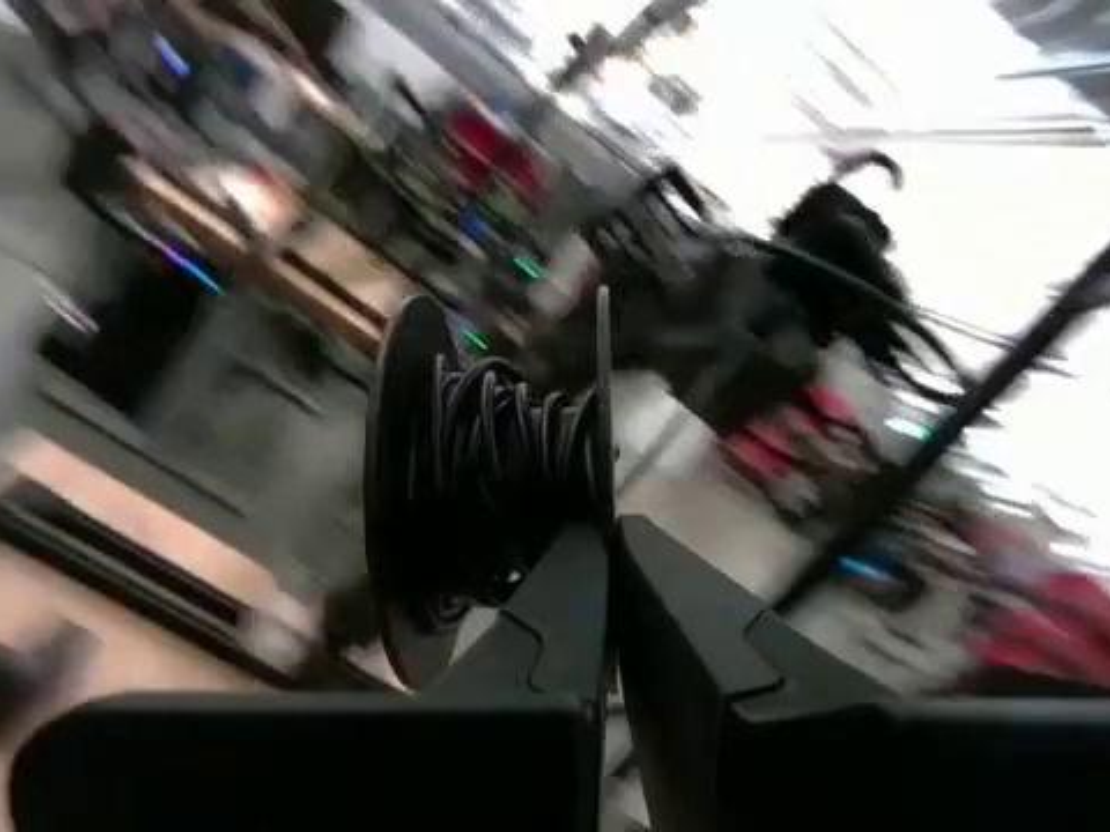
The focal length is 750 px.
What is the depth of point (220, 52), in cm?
417.3
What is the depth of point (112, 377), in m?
2.295
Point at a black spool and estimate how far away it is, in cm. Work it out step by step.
Pixel: (489, 465)
Edge pixels: (363, 490), (613, 485)
Size in the image = sqrt((613 - 363)^2 + (490 - 485)^2) = 250 px
Physical size: about 3.6 cm
Depth = focal length * physical size / size in the image = 750 * 3.6 / 250 = 10.8 cm
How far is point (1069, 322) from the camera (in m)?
0.709
